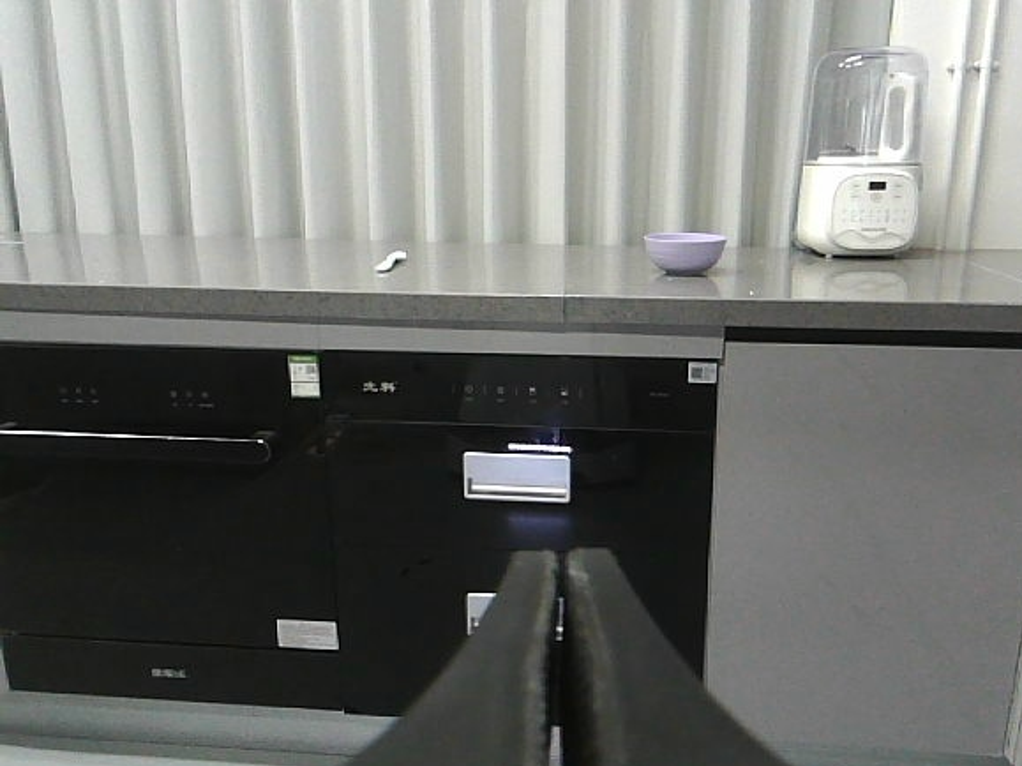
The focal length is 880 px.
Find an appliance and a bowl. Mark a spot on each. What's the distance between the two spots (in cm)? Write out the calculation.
Appliance: at (860, 177), depth ≈ 155.4 cm
Bowl: at (676, 251), depth ≈ 138.0 cm
Difference in the image plane ≈ 37.9 cm
Depth difference = 155.4 - 138.0 = 17.4 cm
Straight-line distance = √(difference in the image plane² + depth difference²) = √(37.9² + 17.4²) = 41.7 cm
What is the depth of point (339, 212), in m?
1.93
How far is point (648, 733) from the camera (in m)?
0.07
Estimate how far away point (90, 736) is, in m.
1.57
